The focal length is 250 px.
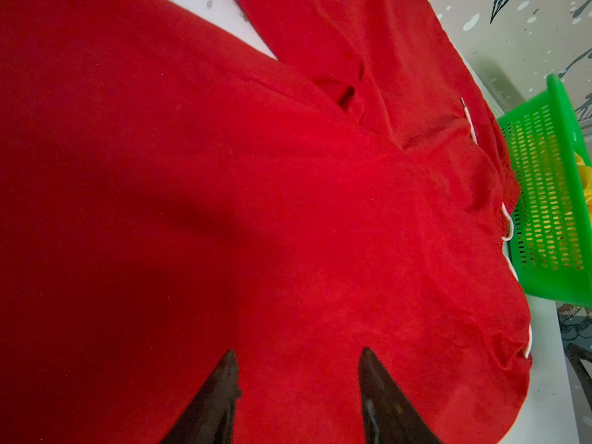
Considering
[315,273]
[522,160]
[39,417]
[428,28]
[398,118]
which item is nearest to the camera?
[39,417]

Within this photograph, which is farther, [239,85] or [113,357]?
[239,85]

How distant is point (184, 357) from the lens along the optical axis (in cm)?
11.8

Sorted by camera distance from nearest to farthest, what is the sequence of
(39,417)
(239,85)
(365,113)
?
1. (39,417)
2. (239,85)
3. (365,113)

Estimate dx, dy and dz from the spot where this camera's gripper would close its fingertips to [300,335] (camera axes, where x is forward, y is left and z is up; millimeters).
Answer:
(59, -3, -16)

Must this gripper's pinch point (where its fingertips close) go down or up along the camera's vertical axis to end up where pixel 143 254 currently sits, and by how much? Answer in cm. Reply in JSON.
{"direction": "up", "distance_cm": 3.5}

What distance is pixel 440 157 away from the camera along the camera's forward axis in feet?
0.888

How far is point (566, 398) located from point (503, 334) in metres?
0.423

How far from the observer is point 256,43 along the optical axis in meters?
0.175

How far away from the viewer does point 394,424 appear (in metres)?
0.063

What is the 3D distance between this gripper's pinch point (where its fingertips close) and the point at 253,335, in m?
0.049

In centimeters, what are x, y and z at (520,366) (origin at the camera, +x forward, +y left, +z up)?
(28.4, -25.4, -15.3)

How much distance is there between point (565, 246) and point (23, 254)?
0.556 m

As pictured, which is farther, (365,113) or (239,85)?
(365,113)

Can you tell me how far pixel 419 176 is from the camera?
0.750 feet

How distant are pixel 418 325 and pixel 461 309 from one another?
0.068 meters

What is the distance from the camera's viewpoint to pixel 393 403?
6.8cm

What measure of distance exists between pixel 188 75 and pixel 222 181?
5.6 cm

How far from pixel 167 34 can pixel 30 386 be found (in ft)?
0.495

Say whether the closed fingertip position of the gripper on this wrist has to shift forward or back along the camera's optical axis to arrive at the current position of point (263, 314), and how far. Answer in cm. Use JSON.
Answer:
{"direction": "forward", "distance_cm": 4.7}

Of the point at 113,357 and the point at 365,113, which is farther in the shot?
the point at 365,113

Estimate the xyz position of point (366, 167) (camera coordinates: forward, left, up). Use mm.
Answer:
(196, -56, 40)

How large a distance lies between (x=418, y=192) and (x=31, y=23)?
0.258 meters

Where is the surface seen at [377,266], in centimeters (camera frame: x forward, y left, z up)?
(19.5, -6.4, -3.2)

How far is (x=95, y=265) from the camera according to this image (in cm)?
10.4

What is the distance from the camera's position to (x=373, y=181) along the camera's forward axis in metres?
0.199

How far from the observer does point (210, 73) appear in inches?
5.40
